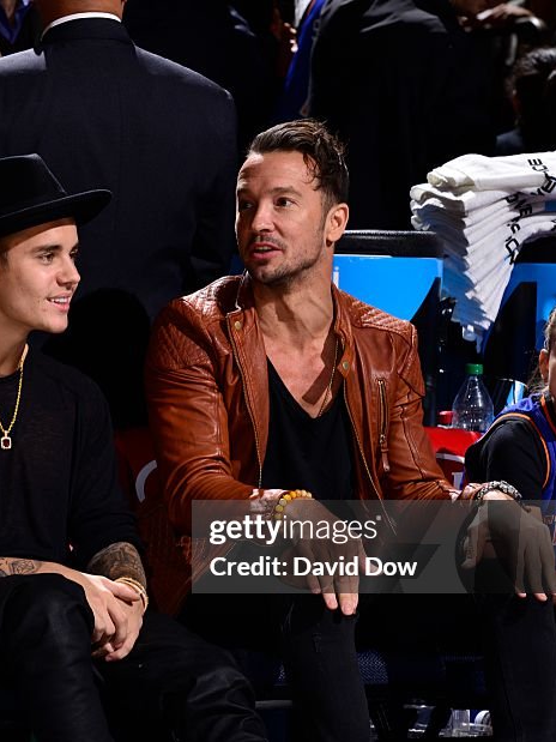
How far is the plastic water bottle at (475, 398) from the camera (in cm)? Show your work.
Edge pixels: (481, 364), (469, 431)
Real size: about 21.7 cm
Size in the image = sqrt((481 - 469)^2 + (431 - 364)^2) = 68 px
Focal length: about 3220 px
Depth = focal length * real size / size in the image = 3220 * 21.7 / 68 = 1027.6 cm
